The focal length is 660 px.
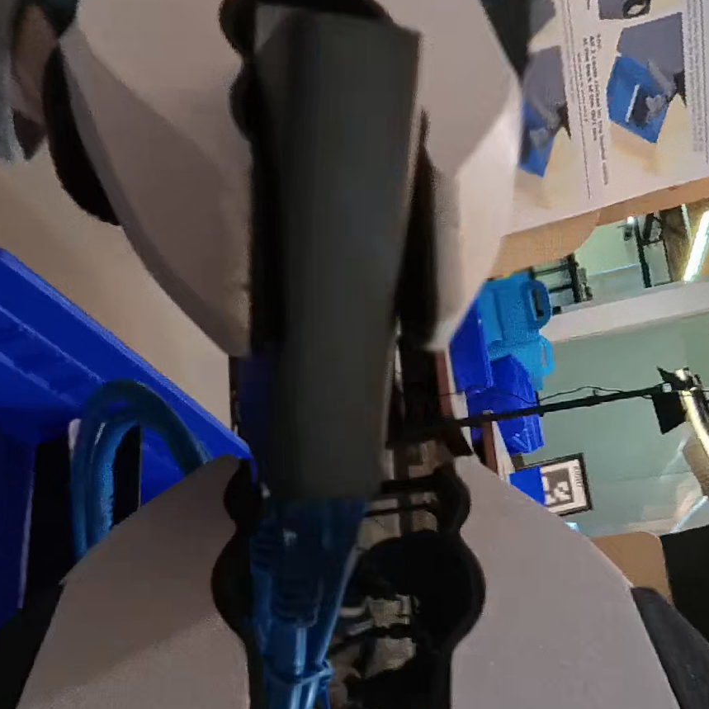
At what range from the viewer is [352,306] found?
90mm

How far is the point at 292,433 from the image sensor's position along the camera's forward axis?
0.297ft

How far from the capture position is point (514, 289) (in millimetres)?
2411

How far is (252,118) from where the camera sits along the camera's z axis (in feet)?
0.342

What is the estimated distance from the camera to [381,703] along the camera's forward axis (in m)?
1.970

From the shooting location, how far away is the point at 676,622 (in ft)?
0.269

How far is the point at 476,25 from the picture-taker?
13.4 cm
